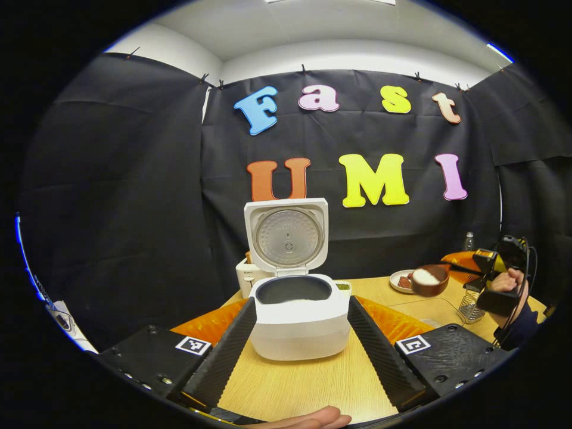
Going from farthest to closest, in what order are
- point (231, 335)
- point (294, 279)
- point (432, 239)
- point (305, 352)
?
point (432, 239) → point (294, 279) → point (305, 352) → point (231, 335)

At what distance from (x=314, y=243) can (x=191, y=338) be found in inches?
19.04

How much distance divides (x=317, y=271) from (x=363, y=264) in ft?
0.722

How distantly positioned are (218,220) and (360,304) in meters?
0.911

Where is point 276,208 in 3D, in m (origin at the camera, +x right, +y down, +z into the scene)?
(-0.024, -0.017, 0.490)

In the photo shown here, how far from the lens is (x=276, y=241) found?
530 mm

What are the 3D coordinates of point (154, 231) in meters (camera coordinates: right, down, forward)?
(-0.561, 0.075, 0.660)

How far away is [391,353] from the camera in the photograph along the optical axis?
2.10 inches

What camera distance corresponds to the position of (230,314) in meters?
0.110

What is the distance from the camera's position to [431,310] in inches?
14.70

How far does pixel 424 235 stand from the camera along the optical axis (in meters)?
0.744

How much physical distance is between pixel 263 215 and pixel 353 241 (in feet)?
1.676

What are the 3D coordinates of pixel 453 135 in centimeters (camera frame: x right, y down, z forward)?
(88.0, -50.4, 63.4)

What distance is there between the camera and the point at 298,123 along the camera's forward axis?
0.877 metres

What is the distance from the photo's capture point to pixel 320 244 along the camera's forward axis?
0.530m

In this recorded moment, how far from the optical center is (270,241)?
0.529 metres

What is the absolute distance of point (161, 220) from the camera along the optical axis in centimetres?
69.3

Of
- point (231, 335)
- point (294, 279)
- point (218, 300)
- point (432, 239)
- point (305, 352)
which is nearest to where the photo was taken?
point (231, 335)

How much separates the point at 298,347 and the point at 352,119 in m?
1.045

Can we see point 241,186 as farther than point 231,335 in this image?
Yes

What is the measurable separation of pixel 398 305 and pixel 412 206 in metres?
0.551

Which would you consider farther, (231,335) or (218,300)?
(218,300)
